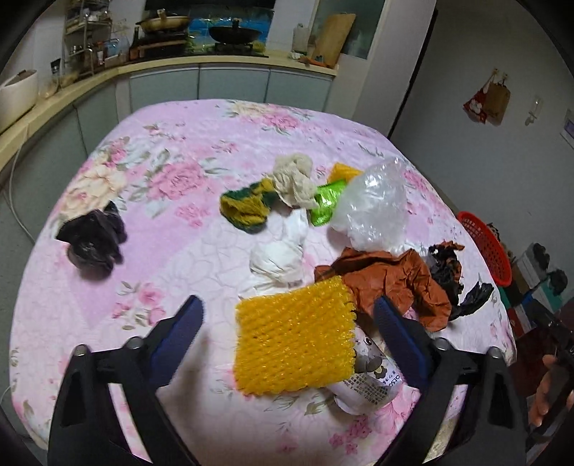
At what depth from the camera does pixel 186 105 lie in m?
0.37

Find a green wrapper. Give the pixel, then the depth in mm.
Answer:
(327,201), 235 mm

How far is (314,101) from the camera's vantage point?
1.12m

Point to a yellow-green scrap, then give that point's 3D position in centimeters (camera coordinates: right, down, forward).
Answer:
[248, 208], at (-3.5, -2.7, 19.9)

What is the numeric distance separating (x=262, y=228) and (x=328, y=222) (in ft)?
0.24

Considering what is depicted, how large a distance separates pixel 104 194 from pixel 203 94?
3.202ft

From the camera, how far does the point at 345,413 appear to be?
4.59 inches

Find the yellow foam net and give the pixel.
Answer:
[294,344]

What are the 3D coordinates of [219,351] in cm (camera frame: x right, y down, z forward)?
(-4.7, 7.9, 13.4)

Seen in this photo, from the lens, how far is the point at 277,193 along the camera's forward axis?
221mm

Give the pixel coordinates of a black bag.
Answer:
[92, 240]

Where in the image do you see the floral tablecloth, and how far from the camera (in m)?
(172, 154), 0.269 m

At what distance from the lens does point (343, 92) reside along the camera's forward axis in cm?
99.0

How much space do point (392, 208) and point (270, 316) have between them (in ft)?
0.50

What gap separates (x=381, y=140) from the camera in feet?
1.60

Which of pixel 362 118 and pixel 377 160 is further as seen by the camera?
pixel 362 118

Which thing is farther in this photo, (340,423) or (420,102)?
(420,102)

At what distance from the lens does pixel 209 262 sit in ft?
0.59

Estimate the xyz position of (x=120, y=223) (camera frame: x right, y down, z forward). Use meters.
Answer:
(-0.155, -0.014, 0.164)

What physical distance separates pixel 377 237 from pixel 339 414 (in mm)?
149

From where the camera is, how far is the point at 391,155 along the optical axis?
16.90 inches

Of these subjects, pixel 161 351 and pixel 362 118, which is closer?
pixel 161 351

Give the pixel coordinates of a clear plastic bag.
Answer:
[373,212]
